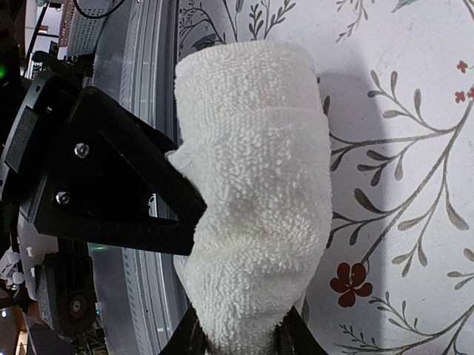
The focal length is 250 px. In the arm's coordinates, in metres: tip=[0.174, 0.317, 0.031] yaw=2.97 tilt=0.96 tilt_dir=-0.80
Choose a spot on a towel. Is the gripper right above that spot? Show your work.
Towel: at (254, 153)
Going straight down, the gripper lands at: (280, 288)
Gap right in the picture ≈ 0.023 m, ignoring height (the point only appears left of the landing spot because of the viewpoint)
Gap up in the picture ≈ 0.057 m
Picture right, in the arm's axes = (cos(yaw), sin(yaw)) = (cos(2.97), sin(2.97)) = (-0.985, 0.171)
Picture up, in the arm's axes = (-sin(yaw), cos(yaw)) = (-0.171, -0.985)
Move = gap right × picture right + gap up × picture up = 0.023 × (-0.985, 0.171) + 0.057 × (-0.171, -0.985) = (-0.032, -0.052) m
Goal = tip + move = (0.174, 0.317) + (-0.032, -0.052) = (0.142, 0.265) m
Distance to move = √((-0.032)² + (-0.052)²) = 0.061 m
Lined up (within 0.02 m)? 0.061 ≥ 0.02, so no
